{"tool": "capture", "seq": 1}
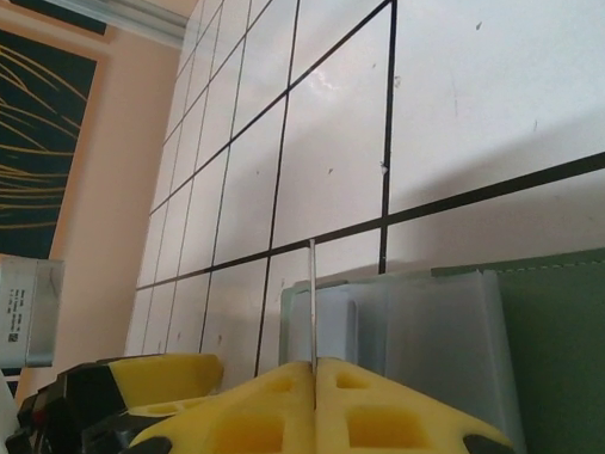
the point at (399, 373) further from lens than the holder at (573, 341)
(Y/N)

Y

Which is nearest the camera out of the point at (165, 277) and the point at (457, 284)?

the point at (457, 284)

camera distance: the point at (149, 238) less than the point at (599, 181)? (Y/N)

N

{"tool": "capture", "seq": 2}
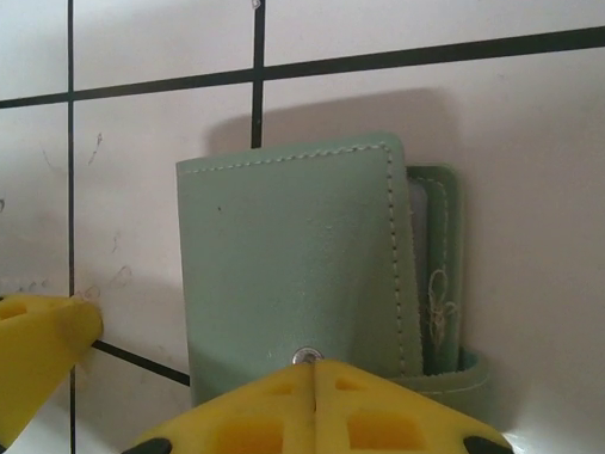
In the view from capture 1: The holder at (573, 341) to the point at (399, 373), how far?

4.6cm

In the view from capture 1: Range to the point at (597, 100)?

10.9cm

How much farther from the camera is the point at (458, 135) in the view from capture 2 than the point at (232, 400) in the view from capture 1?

3.1cm

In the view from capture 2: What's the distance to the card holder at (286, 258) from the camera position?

10.8cm

